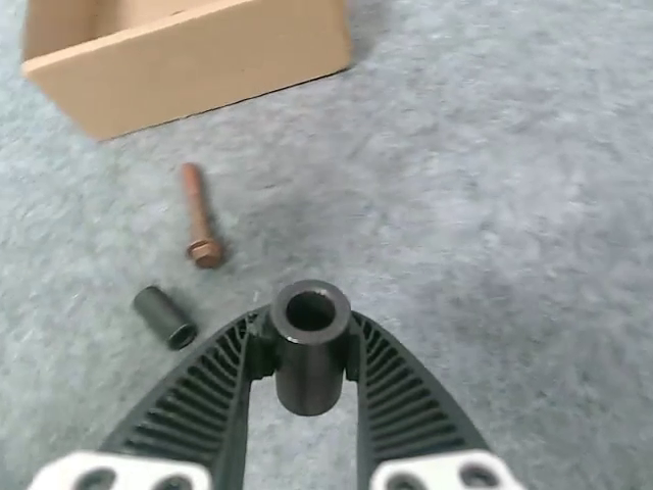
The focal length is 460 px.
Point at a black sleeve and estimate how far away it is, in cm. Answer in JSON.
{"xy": [310, 316], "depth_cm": 11.3}
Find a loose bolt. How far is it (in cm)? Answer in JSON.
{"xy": [198, 217], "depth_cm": 26.5}
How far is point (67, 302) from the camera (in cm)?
26.8
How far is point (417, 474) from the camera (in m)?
0.070
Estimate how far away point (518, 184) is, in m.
0.249
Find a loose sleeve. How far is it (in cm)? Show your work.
Position in the image: (166, 316)
Edges: (139, 292), (190, 343)
Apparent span = sqrt((190 - 139)^2 + (343 - 292)^2) = 72 px
Real span: about 3.8 cm
Distance = focal length * real span / apparent span = 460 * 3.8 / 72 = 24.3 cm
